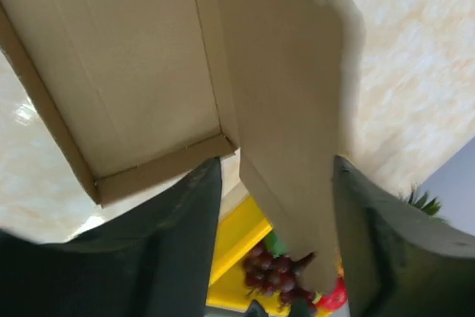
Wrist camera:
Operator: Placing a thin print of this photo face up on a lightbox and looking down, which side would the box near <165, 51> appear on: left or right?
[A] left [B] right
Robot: [A] left
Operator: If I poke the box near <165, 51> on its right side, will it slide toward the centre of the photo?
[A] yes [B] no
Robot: [B] no
